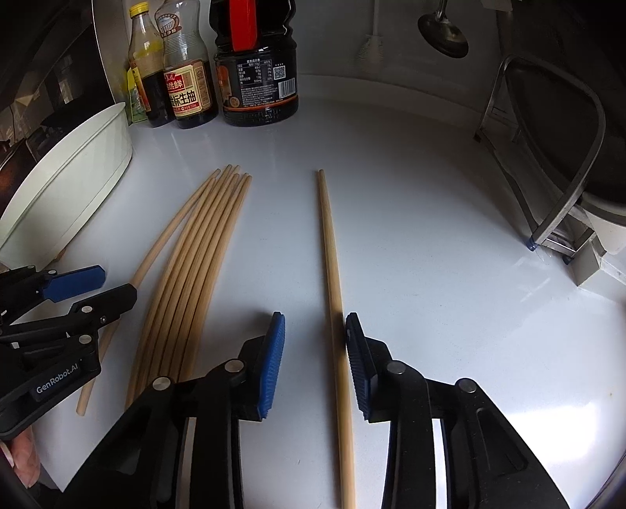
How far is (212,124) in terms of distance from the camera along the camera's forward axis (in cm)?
27.1

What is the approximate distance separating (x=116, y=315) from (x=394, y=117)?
1.233 ft

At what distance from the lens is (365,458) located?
0.090 m

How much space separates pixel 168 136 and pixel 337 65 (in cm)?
27.3

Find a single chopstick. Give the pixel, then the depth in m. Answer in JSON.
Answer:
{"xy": [333, 274], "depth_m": 0.143}

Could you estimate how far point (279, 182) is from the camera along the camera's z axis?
0.192m

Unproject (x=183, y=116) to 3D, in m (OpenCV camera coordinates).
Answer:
(-0.184, -0.210, 0.251)

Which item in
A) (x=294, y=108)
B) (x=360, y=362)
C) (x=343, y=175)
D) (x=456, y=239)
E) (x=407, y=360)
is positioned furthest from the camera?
(x=294, y=108)

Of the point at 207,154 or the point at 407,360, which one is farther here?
the point at 207,154

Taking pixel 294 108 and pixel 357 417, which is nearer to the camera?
pixel 357 417

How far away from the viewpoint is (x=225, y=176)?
196 millimetres

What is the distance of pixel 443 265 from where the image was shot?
5.89 inches

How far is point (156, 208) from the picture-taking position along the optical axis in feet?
0.595

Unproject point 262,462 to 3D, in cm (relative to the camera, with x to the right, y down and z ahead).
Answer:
(-2.6, 9.7, 8.8)

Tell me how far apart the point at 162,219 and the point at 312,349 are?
0.162 m

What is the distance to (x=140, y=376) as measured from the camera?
10.5cm

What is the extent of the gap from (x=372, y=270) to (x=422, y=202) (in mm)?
85

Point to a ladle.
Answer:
[443,32]

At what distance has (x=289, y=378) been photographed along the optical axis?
113 mm
